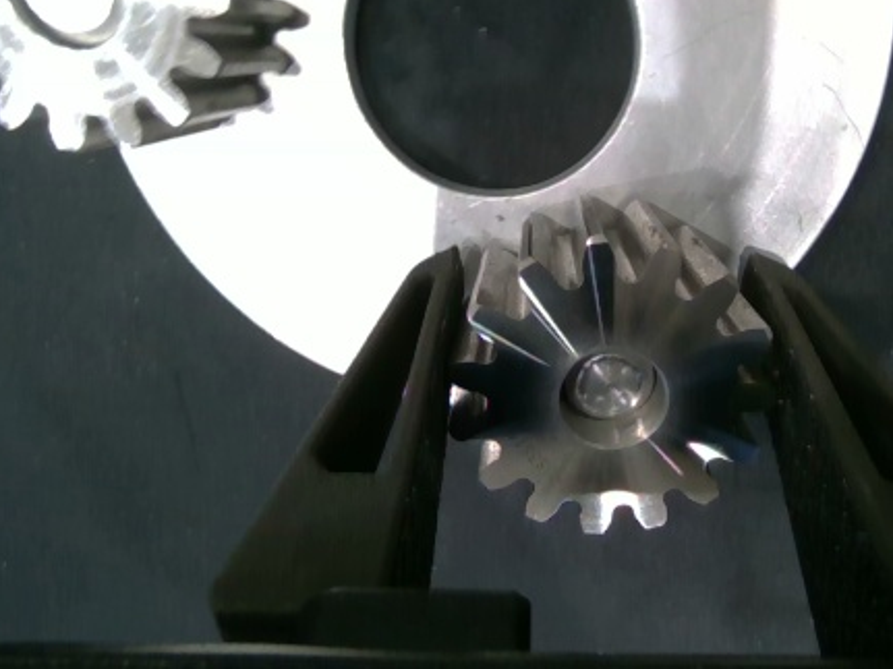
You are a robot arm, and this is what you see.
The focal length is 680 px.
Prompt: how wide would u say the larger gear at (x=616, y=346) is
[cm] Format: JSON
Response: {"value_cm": 4.3}

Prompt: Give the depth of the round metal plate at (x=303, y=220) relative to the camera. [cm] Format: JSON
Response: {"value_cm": 12.8}

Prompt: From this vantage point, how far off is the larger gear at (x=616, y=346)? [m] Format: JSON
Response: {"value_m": 0.098}

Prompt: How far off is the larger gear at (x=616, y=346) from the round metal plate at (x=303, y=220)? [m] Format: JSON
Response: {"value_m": 0.067}

